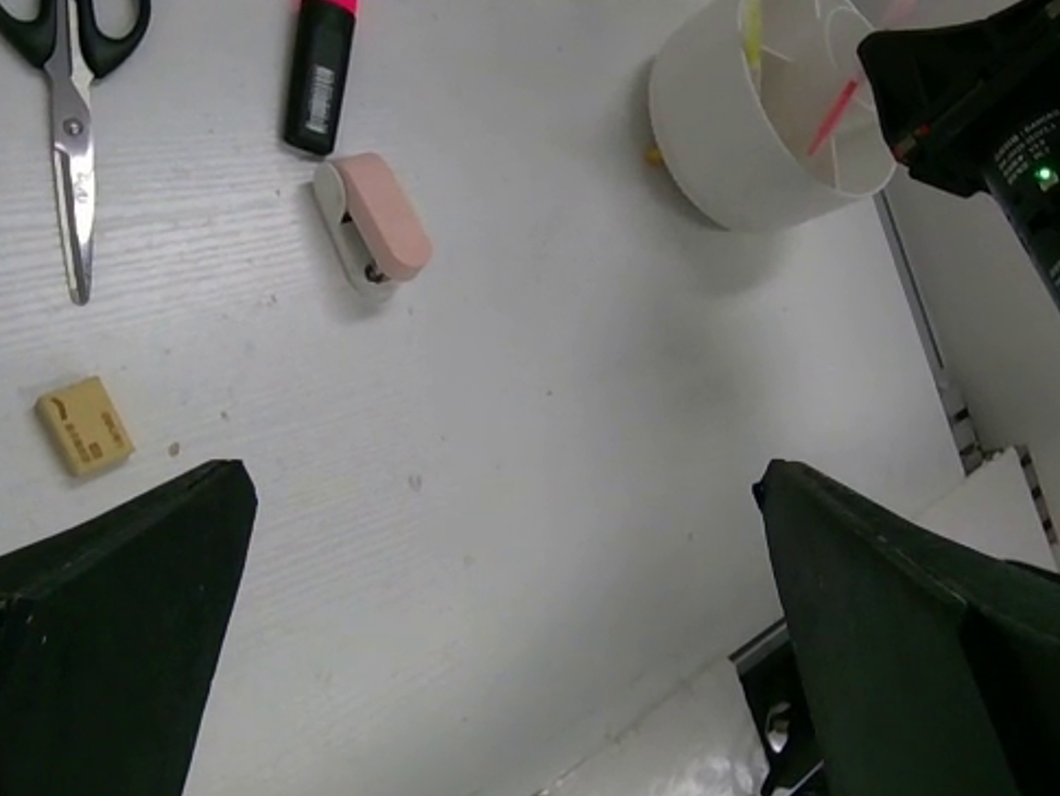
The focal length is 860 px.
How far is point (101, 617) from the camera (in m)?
0.099
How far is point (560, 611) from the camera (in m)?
0.435
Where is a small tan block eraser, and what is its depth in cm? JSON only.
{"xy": [79, 414], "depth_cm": 31.6}
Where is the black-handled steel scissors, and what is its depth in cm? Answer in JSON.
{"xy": [60, 42], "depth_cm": 34.1}
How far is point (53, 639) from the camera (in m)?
0.090
